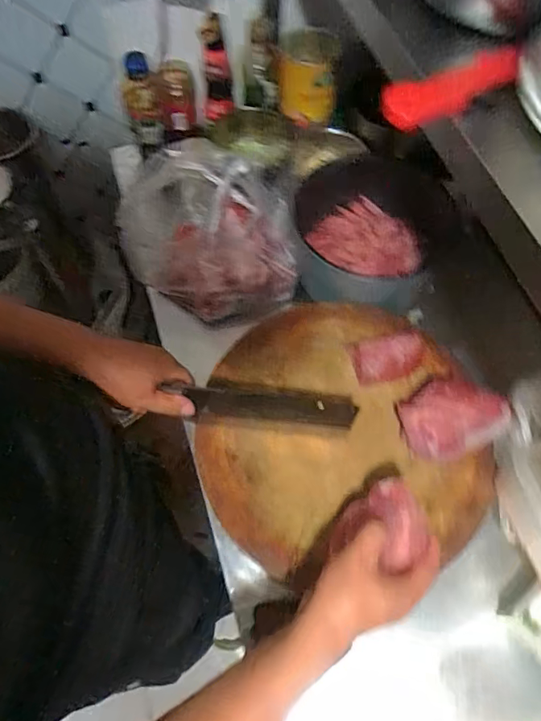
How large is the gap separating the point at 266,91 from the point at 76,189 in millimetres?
509

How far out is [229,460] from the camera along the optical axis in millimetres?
613

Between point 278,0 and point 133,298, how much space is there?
71.8 centimetres

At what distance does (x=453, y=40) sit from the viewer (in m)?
0.523

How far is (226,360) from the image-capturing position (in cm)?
65.4

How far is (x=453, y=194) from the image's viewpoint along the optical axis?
712mm

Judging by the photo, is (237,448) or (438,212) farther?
(438,212)

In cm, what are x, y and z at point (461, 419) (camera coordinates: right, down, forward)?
(22.0, 6.8, 55.7)

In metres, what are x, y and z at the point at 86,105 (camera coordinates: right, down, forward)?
(-0.382, -0.531, 1.004)

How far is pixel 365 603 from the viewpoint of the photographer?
1.346ft

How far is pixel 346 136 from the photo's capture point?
863mm

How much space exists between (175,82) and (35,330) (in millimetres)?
611

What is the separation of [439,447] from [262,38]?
711mm

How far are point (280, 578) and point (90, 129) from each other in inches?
38.65

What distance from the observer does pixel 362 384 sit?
25.91 inches

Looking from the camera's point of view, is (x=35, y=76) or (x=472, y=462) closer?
(x=472, y=462)

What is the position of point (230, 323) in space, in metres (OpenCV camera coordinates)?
(-0.063, -0.059, 0.763)

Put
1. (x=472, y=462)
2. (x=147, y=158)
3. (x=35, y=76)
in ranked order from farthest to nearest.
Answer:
1. (x=35, y=76)
2. (x=147, y=158)
3. (x=472, y=462)

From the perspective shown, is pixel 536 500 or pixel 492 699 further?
pixel 492 699

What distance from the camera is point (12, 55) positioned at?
3.030 ft

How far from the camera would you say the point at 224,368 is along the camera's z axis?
656 mm

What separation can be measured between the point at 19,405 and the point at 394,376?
0.488 meters

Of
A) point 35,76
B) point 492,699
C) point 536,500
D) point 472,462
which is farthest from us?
point 35,76
